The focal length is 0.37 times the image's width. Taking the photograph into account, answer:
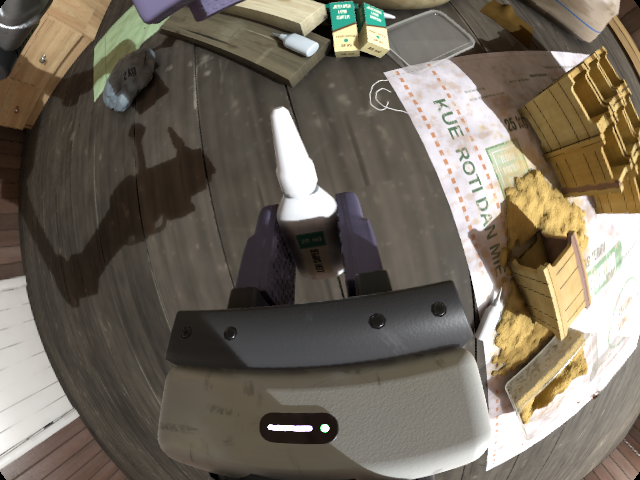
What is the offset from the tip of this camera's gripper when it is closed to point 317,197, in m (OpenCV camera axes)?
(0.002, -0.010, -0.030)

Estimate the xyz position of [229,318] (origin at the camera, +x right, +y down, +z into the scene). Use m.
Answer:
(-0.029, 0.025, 0.069)

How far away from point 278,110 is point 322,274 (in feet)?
0.291

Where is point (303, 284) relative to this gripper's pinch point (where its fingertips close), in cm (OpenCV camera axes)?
(-2.0, 7.2, 20.6)

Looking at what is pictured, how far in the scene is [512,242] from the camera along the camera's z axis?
28.4cm

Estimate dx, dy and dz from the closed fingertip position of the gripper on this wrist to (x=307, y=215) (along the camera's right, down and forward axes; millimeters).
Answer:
(-2, -3, -27)

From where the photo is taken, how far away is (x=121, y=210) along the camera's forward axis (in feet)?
1.255

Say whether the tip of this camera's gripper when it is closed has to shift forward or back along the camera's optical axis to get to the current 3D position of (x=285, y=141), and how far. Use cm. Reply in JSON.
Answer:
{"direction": "back", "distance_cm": 4.9}

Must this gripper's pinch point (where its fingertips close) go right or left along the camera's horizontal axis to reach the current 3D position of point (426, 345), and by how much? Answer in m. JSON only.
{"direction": "right", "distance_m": 0.031}

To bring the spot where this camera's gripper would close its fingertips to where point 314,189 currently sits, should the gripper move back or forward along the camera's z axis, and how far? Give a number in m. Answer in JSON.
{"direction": "back", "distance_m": 0.028}

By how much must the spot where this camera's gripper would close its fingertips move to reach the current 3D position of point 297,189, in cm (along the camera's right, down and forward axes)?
(-0.6, -1.2, -3.7)

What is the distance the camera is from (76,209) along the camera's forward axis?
0.417 meters

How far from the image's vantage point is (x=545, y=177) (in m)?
0.269

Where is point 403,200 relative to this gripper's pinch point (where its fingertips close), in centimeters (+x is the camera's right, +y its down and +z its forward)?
(11.8, -4.6, 17.9)

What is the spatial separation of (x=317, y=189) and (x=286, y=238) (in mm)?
30

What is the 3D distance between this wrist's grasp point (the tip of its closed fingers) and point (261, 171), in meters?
0.238

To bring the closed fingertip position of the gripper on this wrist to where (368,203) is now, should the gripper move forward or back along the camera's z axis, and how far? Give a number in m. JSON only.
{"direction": "forward", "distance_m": 0.186}

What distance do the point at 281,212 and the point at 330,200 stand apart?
0.90 inches

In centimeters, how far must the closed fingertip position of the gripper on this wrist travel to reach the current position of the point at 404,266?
22.5

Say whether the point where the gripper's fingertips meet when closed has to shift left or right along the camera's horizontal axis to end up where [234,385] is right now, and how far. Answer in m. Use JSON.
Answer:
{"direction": "left", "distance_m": 0.019}
